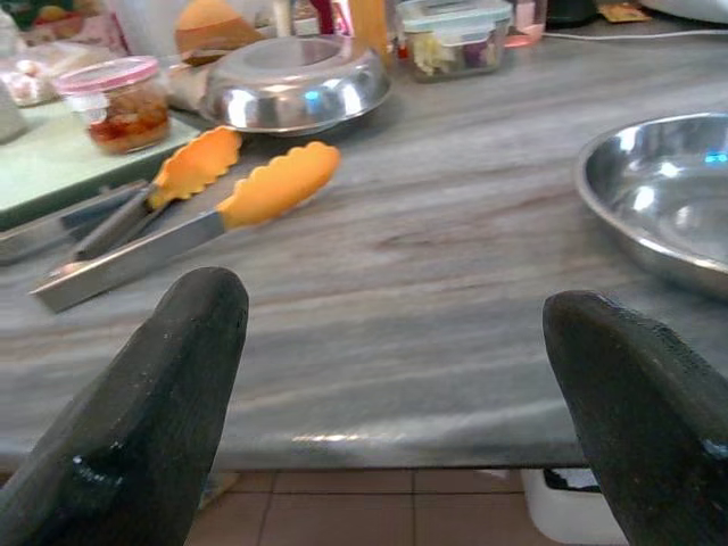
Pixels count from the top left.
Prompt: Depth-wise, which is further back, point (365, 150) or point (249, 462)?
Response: Point (365, 150) lies farther out.

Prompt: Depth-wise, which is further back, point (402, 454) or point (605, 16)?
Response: Point (605, 16) lies farther out.

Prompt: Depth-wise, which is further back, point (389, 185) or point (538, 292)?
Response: Point (389, 185) lies farther out.

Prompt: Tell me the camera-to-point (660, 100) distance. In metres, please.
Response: That's 0.363 metres.

